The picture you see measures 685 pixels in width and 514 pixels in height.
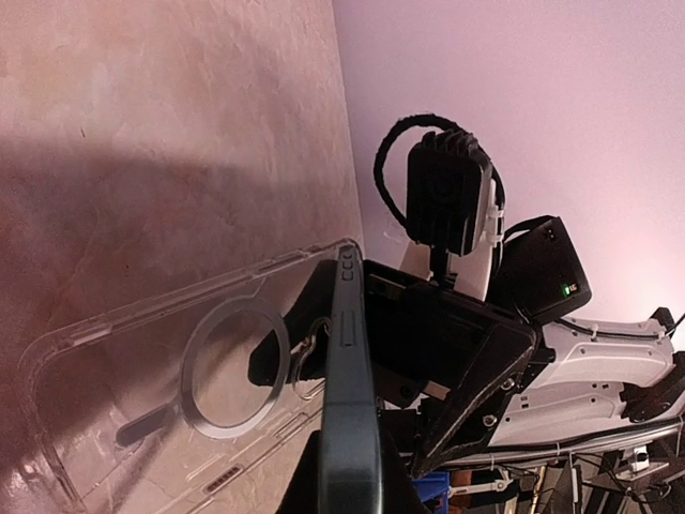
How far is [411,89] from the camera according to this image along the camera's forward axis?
1.906 feet

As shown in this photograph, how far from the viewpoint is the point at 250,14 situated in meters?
0.228

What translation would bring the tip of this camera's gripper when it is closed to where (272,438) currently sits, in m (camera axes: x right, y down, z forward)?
(-0.046, 0.063, 0.123)

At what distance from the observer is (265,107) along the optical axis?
0.251 m

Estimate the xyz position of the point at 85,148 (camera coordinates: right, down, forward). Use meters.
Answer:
(-0.085, -0.036, 0.101)

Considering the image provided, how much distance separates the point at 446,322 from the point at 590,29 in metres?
0.657

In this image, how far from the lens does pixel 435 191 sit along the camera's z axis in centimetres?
16.4

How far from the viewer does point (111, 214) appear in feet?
0.375

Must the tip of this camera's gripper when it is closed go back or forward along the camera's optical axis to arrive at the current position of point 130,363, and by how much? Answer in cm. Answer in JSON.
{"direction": "forward", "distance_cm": 2.1}

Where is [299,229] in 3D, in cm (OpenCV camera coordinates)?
(-3.6, -2.3, 30.4)

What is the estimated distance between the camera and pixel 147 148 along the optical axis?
5.24 inches

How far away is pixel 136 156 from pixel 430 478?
31.43 inches

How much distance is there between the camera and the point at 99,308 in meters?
0.105

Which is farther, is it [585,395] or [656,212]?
[656,212]

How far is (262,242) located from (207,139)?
7.9 centimetres

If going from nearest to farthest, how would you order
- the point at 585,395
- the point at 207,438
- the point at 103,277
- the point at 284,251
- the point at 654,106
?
the point at 103,277
the point at 207,438
the point at 284,251
the point at 585,395
the point at 654,106

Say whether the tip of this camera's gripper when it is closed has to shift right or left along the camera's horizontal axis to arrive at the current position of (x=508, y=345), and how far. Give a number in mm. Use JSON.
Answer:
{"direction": "right", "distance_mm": 72}

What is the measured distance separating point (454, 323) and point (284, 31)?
0.281 metres

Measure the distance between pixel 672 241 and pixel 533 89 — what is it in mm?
388

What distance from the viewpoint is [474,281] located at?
0.639 feet

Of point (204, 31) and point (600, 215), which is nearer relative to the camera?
point (204, 31)

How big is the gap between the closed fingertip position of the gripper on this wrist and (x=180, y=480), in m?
0.088

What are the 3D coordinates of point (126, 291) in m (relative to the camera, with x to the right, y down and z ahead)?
(-0.077, 0.012, 0.120)

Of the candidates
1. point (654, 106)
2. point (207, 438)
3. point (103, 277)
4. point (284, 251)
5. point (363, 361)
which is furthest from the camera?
point (654, 106)

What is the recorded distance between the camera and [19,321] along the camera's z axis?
0.075 meters

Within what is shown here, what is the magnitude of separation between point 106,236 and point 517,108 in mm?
621
